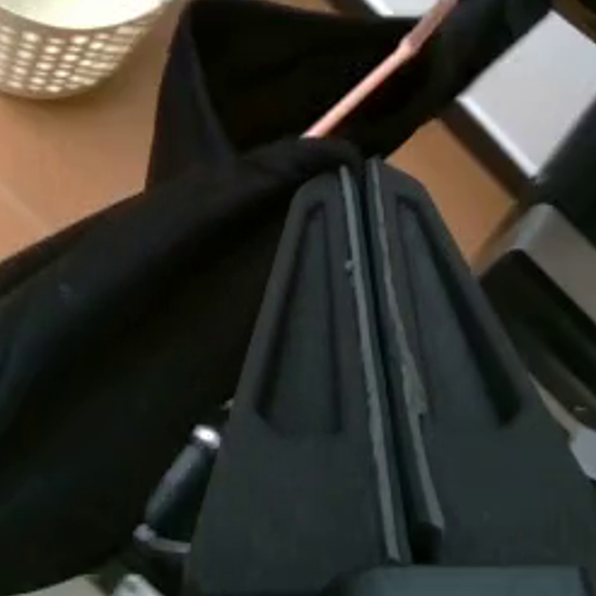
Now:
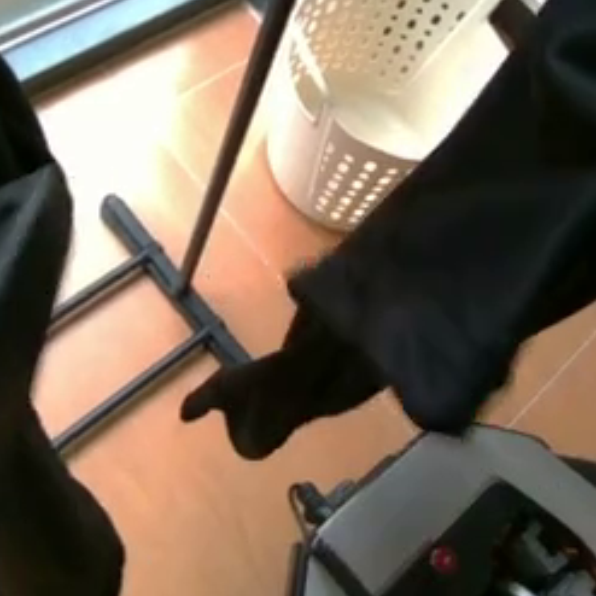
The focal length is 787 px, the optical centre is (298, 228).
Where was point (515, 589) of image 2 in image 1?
[197, 431]
